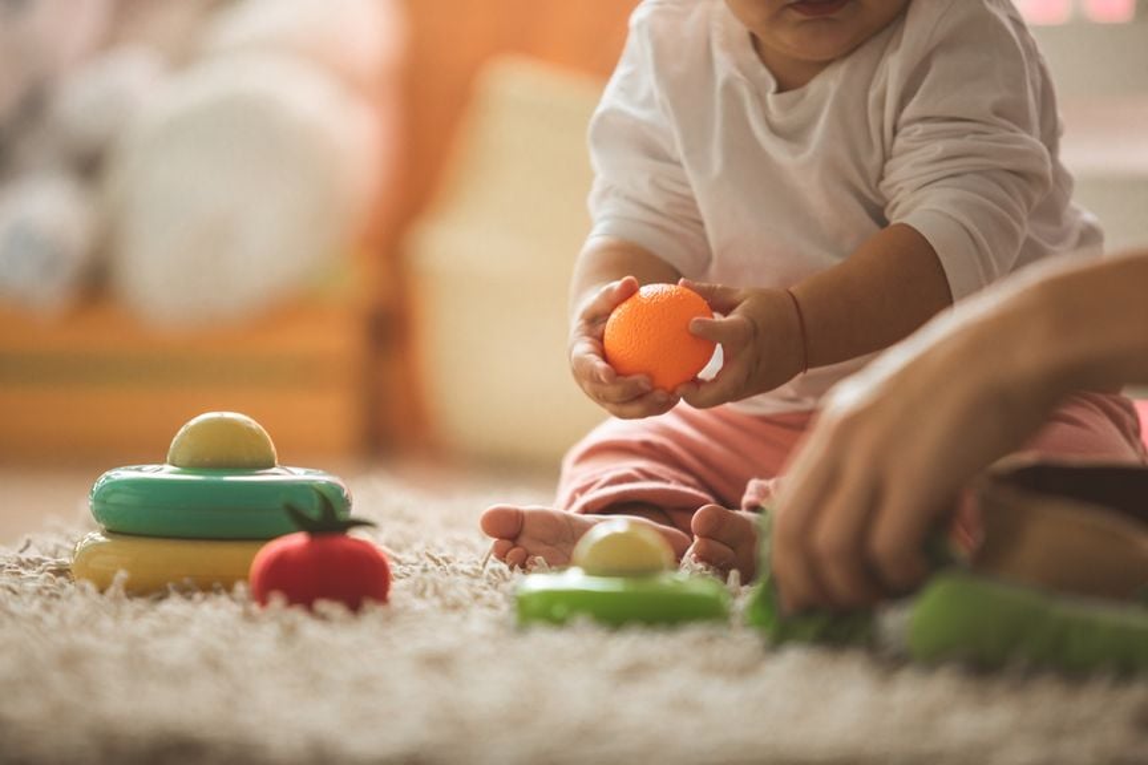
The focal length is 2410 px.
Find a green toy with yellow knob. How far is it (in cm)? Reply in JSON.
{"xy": [622, 583], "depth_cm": 105.9}
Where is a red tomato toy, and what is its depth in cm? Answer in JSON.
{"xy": [320, 563], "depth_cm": 110.6}
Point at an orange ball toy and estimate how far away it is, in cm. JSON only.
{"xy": [658, 335], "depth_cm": 118.5}
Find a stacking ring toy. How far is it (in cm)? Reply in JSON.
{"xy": [211, 500], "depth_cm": 119.8}
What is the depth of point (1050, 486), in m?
1.079
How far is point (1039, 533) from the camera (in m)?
0.986
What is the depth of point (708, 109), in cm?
139.6
